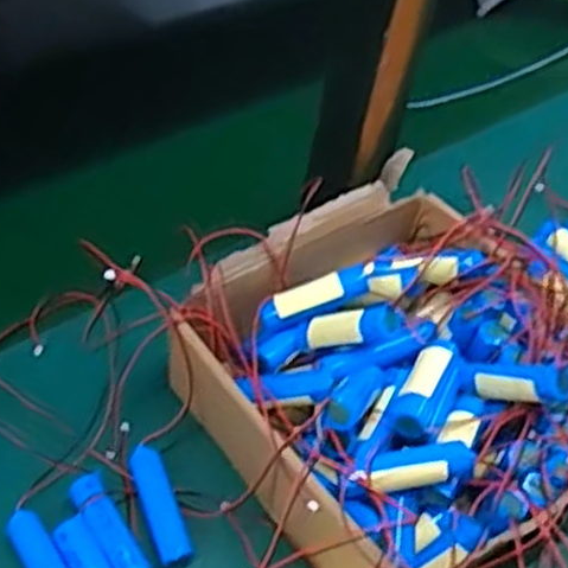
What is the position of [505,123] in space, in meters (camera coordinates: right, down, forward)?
(0.190, -0.136, 0.798)

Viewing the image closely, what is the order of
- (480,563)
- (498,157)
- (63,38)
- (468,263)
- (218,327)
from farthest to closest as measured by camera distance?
(63,38) → (498,157) → (468,263) → (218,327) → (480,563)

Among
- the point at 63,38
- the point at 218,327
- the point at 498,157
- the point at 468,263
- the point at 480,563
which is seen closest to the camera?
the point at 480,563

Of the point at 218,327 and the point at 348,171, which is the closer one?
the point at 218,327

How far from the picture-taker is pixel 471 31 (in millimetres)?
1005

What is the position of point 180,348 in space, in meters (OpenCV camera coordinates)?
(-0.058, 0.036, 0.495)

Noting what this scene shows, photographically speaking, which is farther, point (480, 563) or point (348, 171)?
point (348, 171)

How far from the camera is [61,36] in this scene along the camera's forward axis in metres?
1.91

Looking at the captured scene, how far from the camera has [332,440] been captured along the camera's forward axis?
457 mm

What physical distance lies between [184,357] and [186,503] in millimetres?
83

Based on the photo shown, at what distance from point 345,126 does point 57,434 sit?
27.0cm

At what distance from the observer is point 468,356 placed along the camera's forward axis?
53.0 centimetres

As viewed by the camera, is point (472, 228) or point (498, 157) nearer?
point (472, 228)

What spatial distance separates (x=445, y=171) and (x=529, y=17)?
0.37m

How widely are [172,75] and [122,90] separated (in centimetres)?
11.6

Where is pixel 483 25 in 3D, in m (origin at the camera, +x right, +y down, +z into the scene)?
(0.214, -0.277, 1.009)

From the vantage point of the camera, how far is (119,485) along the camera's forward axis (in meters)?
0.49

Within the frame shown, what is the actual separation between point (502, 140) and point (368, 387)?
366 millimetres

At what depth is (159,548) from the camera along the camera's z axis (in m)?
0.46

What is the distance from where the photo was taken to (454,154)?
0.76 m

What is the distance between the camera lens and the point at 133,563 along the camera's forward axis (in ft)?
1.49

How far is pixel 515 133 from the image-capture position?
794mm

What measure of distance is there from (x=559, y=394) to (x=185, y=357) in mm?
199
